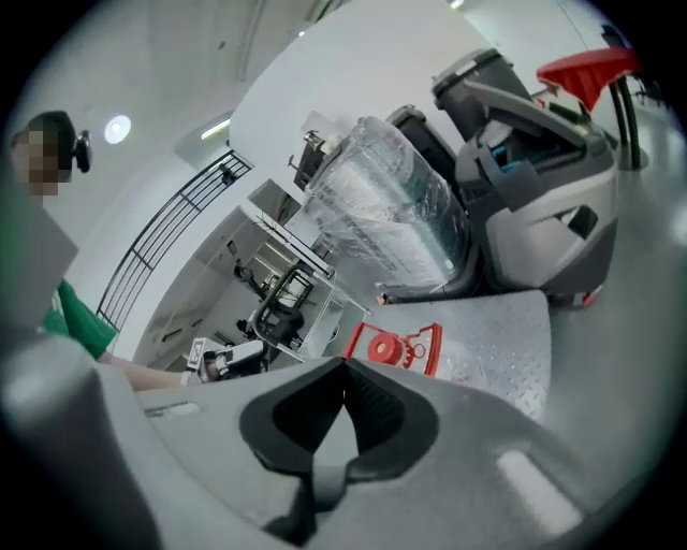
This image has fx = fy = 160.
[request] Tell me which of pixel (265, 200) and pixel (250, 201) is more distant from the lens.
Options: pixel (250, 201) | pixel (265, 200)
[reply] pixel (265, 200)
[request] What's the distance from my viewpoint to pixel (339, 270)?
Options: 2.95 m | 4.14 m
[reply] 2.95 m
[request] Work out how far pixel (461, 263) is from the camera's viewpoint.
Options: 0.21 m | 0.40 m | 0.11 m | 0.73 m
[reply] 0.73 m
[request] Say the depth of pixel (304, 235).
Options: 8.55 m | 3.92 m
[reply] 3.92 m
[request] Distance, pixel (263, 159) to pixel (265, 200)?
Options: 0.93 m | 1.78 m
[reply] 1.78 m
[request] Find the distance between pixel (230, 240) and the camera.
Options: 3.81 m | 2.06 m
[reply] 3.81 m
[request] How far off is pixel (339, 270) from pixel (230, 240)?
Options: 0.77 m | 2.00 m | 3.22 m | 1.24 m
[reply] 3.22 m
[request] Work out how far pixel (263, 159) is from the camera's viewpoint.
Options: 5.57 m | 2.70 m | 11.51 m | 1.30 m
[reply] 2.70 m
